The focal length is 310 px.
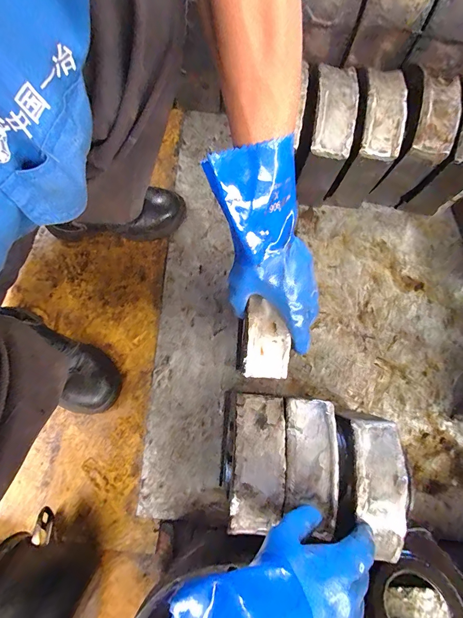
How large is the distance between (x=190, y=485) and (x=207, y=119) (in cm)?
71.0

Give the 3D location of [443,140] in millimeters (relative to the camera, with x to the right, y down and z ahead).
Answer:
(318, -253, 465)

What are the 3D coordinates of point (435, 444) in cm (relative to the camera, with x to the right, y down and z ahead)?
(36.2, 24.0, 55.0)

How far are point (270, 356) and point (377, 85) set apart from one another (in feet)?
1.41

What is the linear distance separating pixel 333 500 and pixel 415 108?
1.813ft

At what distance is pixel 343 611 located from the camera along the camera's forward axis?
264mm

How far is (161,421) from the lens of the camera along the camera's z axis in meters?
0.54

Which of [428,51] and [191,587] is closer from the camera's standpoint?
[191,587]

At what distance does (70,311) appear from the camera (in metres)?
0.59

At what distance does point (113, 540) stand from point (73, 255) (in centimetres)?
50.8

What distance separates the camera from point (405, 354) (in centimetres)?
57.0

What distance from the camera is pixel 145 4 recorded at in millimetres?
228

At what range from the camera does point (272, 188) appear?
311 millimetres

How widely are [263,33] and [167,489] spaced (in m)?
0.61

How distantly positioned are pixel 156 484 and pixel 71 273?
0.42m

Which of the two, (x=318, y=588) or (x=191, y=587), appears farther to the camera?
(x=318, y=588)

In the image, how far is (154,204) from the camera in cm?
56.8

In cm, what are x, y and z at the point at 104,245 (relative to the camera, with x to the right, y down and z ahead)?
(-25.0, -12.4, 61.0)

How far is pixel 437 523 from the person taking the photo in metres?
0.53

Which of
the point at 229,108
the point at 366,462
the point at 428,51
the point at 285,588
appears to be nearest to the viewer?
the point at 285,588

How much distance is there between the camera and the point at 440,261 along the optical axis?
1.997ft

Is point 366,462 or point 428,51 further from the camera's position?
point 428,51

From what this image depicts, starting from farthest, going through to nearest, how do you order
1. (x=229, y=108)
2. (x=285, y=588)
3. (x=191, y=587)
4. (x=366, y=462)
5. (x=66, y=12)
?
(x=366, y=462) > (x=229, y=108) > (x=285, y=588) > (x=191, y=587) > (x=66, y=12)
